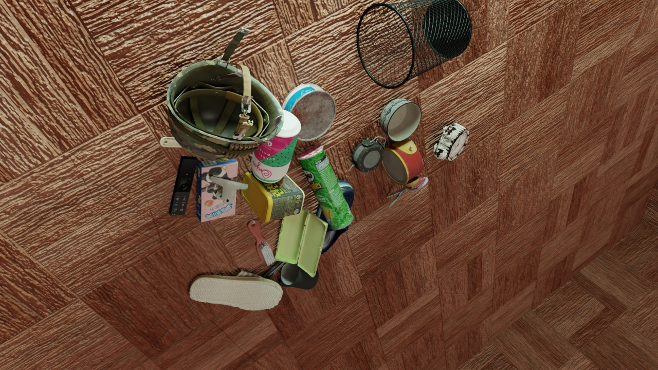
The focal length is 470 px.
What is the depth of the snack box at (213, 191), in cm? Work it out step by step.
Edge pixels: (216, 160), (216, 219)
Real size across the view ~ 13.6 cm
Size in pixels = 219 - 160 = 59 px
Distance = focal length * real size / size in pixels = 470 * 13.6 / 59 = 108.3 cm
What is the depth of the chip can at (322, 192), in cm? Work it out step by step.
Edge pixels: (308, 148), (343, 228)
Real size across the view ~ 22.5 cm
Size in pixels = sqrt((343 - 308)**2 + (228 - 148)**2) = 87 px
Distance = focal length * real size / size in pixels = 470 * 22.5 / 87 = 121.6 cm
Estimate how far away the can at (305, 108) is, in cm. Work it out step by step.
Edge pixels: (298, 85), (323, 135)
Real size across the view ~ 13.1 cm
Size in pixels = sqrt((323 - 298)**2 + (135 - 85)**2) = 56 px
Distance = focal length * real size / size in pixels = 470 * 13.1 / 56 = 109.9 cm
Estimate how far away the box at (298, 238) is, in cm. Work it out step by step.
Edge pixels: (307, 209), (294, 264)
Real size across the view ~ 15.5 cm
Size in pixels = sqrt((307 - 294)**2 + (264 - 209)**2) = 57 px
Distance = focal length * real size / size in pixels = 470 * 15.5 / 57 = 127.8 cm
